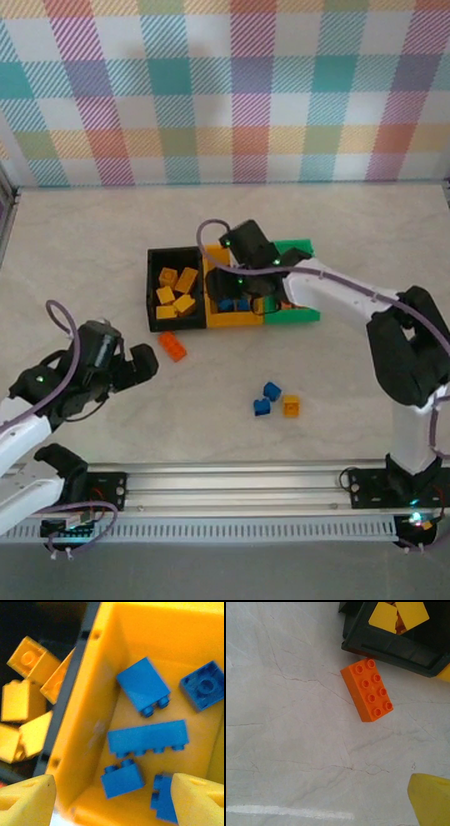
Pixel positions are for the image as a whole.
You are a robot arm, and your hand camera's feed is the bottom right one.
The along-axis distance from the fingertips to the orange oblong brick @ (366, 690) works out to 11.3 centimeters.
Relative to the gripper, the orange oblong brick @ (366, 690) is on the right.
